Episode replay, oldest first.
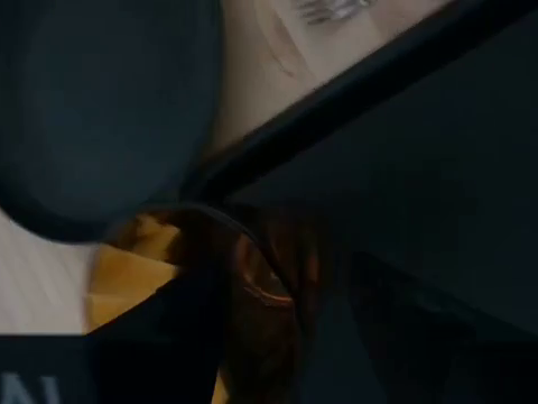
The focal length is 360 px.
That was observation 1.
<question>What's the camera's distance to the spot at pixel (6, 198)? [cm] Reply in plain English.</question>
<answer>From the viewpoint of this photo, the spot at pixel (6, 198) is 29 centimeters away.</answer>
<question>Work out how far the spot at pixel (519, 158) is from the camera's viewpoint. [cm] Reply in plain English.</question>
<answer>The distance from the camera to the spot at pixel (519, 158) is 18 centimeters.</answer>
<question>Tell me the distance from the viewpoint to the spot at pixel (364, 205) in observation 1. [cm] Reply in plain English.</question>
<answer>Measured from the camera, the spot at pixel (364, 205) in observation 1 is 20 centimeters away.</answer>
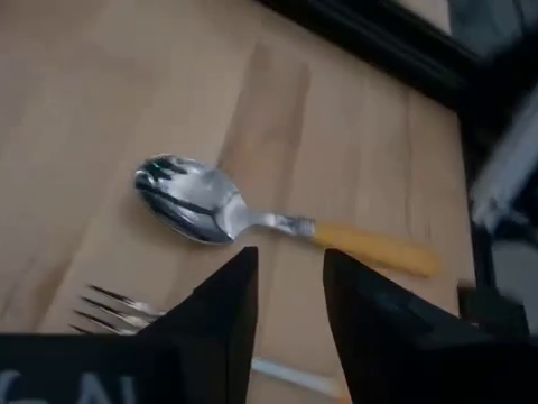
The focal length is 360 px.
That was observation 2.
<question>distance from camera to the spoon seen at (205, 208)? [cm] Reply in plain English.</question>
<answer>The spoon seen at (205, 208) has a depth from the camera of 17 centimeters.</answer>
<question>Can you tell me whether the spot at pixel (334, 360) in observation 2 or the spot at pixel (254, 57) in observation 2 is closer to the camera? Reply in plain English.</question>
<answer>Checking the spot at pixel (334, 360) in observation 2 against the spot at pixel (254, 57) in observation 2, the one with less depth is the spot at pixel (334, 360) in observation 2.</answer>
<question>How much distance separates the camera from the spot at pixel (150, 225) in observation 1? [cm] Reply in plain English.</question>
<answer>The distance between the lens and the spot at pixel (150, 225) in observation 1 is 13 centimeters.</answer>
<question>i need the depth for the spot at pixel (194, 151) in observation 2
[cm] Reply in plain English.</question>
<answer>The distance between the lens and the spot at pixel (194, 151) in observation 2 is 20 centimeters.</answer>
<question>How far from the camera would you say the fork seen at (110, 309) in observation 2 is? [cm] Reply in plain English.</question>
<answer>The distance from the camera to the fork seen at (110, 309) in observation 2 is 15 centimeters.</answer>
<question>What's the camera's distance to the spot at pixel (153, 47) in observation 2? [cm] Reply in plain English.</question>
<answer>The spot at pixel (153, 47) in observation 2 is at a depth of 22 centimeters.</answer>
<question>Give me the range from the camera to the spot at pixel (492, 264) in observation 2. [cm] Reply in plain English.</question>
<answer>The depth at the spot at pixel (492, 264) in observation 2 is 27 centimeters.</answer>
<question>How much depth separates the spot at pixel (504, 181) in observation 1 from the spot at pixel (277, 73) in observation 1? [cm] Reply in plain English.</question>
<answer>Relative to the spot at pixel (504, 181) in observation 1, the spot at pixel (277, 73) in observation 1 is further back by 5 centimeters.</answer>
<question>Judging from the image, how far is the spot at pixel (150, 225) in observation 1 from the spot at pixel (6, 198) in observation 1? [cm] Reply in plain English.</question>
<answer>The direct distance between the spot at pixel (150, 225) in observation 1 and the spot at pixel (6, 198) in observation 1 works out to 24 centimeters.</answer>
